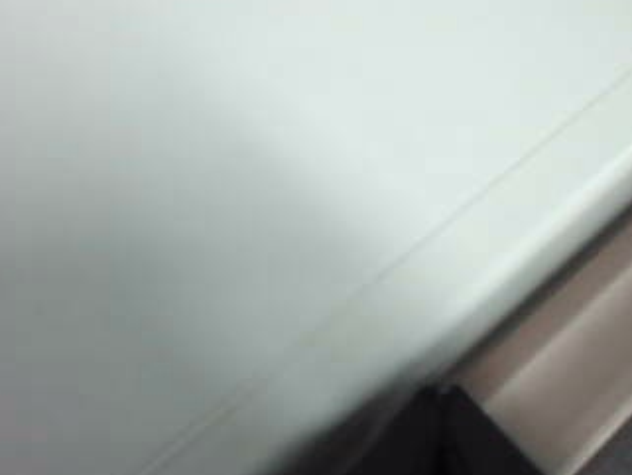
[request] Find the real distance, not the image one, between pixel [461, 178] and pixel [123, 107]. Answer in a sentence.
[reply] A string stretched from pixel [461, 178] to pixel [123, 107] would measure 2.3 inches.
[request] How far off is pixel [532, 436] from whoever took this picture? Answer in a sentence.
[reply] Measured from the camera, pixel [532, 436] is 5.3 inches away.
[request] Looking at this photo, what's the depth of pixel [235, 314]? Answer in a sentence.
[reply] The z-distance from the camera to pixel [235, 314] is 5.3 inches.
[request] Along the viewing direction, how far away is pixel [314, 294]? Answer in a sentence.
[reply] The camera is separated from pixel [314, 294] by 5.3 inches.
[request] Distance of pixel [532, 436] relative to pixel [314, 294]? Answer in a sentence.
[reply] The direct distance between pixel [314, 294] and pixel [532, 436] works out to 1.6 inches.
